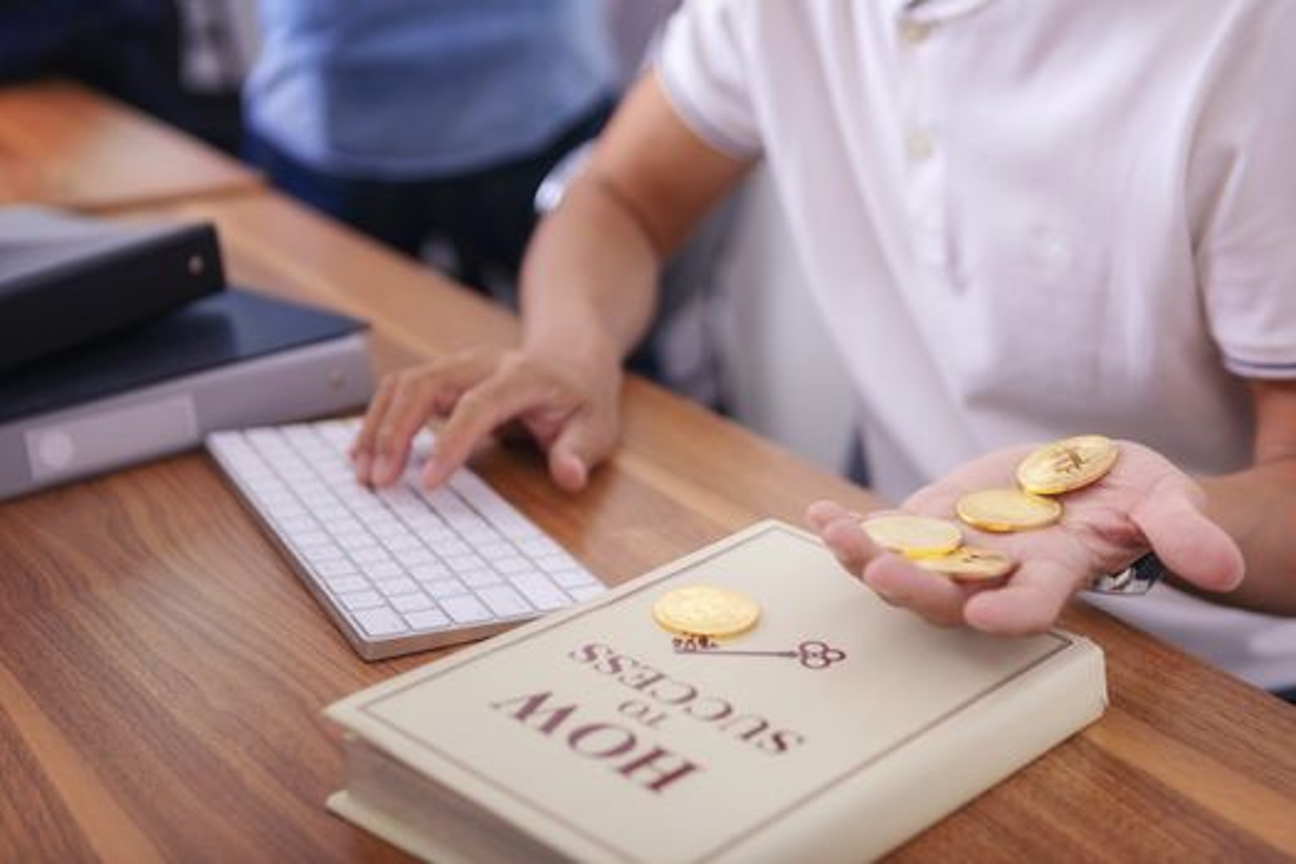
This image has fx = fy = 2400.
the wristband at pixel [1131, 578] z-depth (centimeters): 97
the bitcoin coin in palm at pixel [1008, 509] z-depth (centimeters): 97
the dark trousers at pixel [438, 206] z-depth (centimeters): 218
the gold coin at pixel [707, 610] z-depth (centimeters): 93
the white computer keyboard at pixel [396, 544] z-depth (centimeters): 107
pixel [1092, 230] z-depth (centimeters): 120
